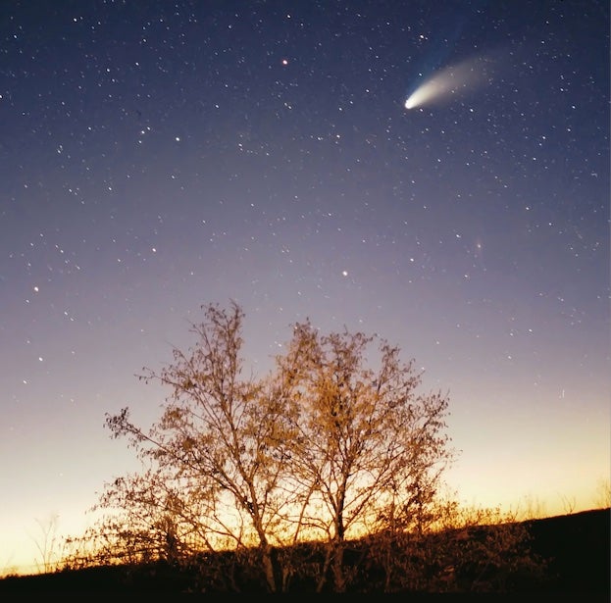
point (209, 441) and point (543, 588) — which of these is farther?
point (543, 588)

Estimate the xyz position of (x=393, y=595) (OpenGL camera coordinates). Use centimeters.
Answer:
(52, -175, -303)

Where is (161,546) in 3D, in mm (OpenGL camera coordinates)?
(-3269, -5559, -11562)

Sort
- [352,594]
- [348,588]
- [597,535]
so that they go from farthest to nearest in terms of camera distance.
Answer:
[597,535]
[348,588]
[352,594]

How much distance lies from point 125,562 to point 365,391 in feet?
22.6

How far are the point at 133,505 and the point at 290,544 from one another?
12.4ft

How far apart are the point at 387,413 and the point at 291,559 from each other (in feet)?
13.8

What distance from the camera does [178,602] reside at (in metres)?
3.14

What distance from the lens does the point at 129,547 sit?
11.5m

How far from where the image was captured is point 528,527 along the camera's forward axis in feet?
44.7

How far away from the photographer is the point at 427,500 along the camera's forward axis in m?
12.2

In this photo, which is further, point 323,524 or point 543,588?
point 543,588

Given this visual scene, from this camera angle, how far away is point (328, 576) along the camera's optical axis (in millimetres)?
13805

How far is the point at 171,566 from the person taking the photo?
11.6 meters

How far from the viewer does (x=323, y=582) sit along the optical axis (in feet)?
39.5

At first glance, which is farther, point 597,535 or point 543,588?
point 597,535

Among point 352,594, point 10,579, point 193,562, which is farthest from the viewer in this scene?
point 10,579

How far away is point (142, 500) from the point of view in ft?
38.2

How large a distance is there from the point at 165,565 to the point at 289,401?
4728 mm

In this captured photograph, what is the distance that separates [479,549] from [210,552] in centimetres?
656

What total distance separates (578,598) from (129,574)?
11156 mm

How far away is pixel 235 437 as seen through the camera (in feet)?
41.5

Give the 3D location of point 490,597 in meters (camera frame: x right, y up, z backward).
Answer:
(0.98, -1.56, -2.69)
